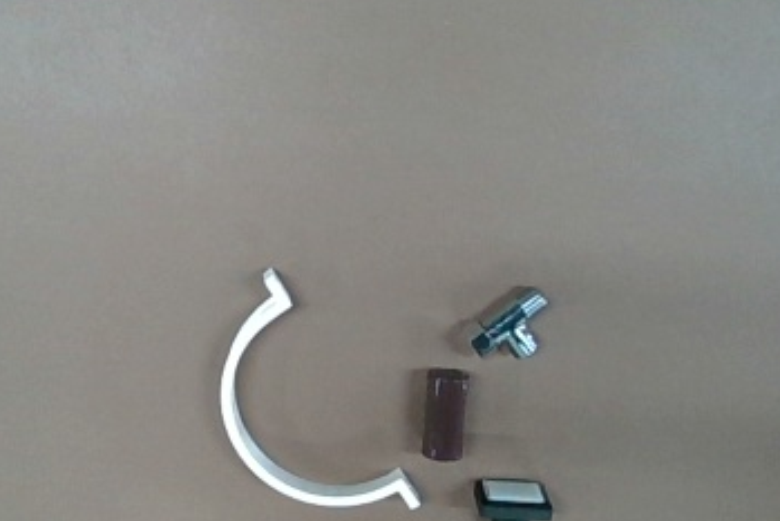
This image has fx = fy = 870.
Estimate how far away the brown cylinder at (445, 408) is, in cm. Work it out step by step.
Actual size: about 6.3 cm
Endpoints: (441, 460), (448, 371)
Size in pixels = sqrt((448 - 441)^2 + (460 - 371)^2) = 89 px
Distance from the camera = focal length * actual size / size in pixels = 870 * 6.3 / 89 = 61.6 cm
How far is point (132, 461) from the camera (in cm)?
65.3
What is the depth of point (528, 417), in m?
0.63
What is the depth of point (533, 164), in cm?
58.9
